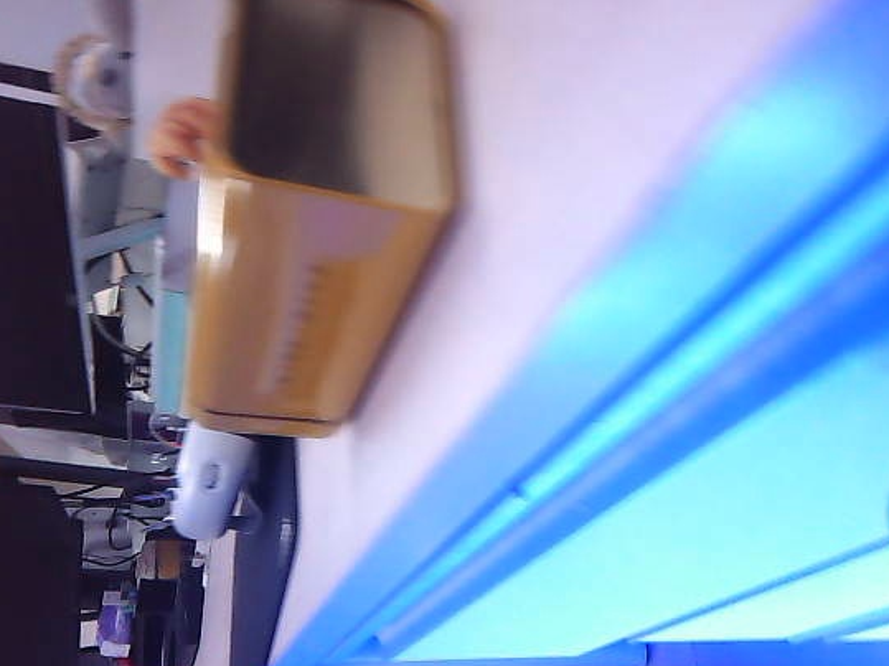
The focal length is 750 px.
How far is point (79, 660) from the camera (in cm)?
189.6
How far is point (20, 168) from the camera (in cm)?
64.9
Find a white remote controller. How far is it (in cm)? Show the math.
Pixel: (216, 460)
Opposite edges: (179, 476), (238, 494)
Apparent size = √((238 − 179)² + (494 − 476)²) = 62 px
True size ≈ 3.6 cm
Depth = focal length × true size / apparent size = 750 × 3.6 / 62 = 43.5 cm
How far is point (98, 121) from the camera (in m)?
0.582
